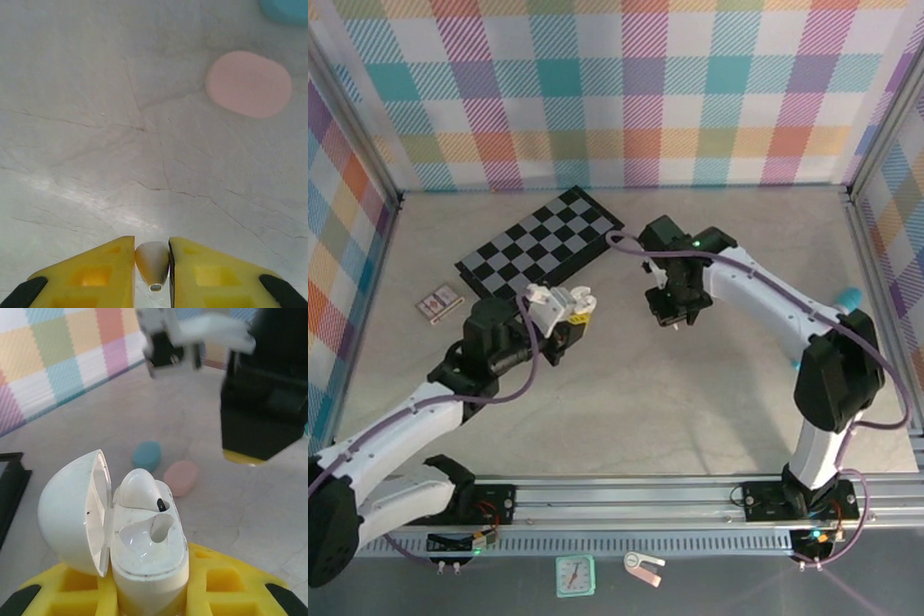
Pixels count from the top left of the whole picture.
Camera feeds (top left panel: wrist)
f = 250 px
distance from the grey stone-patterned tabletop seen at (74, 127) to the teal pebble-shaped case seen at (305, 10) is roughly 0.186 meters
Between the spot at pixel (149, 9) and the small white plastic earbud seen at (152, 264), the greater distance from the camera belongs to the spot at pixel (149, 9).
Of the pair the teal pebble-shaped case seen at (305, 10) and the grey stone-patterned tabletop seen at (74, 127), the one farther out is the grey stone-patterned tabletop.
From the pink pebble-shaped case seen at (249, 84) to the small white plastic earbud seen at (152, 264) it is 0.143 meters.
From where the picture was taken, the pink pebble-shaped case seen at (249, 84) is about 0.178 meters away.
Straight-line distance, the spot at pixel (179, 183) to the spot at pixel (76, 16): 0.157 meters.
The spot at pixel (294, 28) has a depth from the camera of 0.190 meters.
